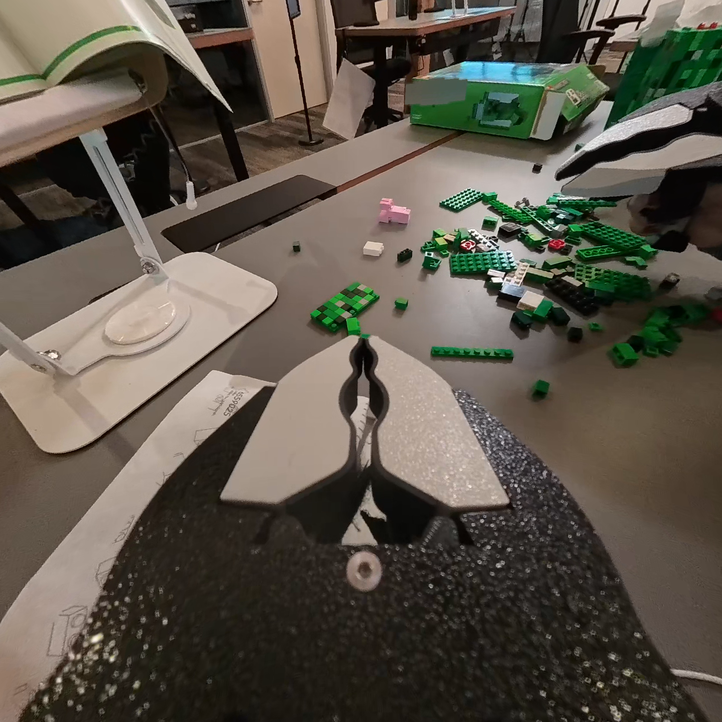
Pixel (112, 508) — depth? Say it as you would aloud. -> One hundred sixty-four millimetres
what depth is pixel (593, 119) at
Say it as you would aloud. -> Six hundred nineteen millimetres
How far from the camera would you say pixel (339, 5) is? Say it as you would aloud. -> Two thousand four hundred nineteen millimetres
Using depth, how far is pixel (339, 5) from pixel (593, 119)? Say it as you would aloud. -> Three thousand twenty-four millimetres
Range to pixel (87, 128)? Say it as you would aloud. -> Two hundred four millimetres
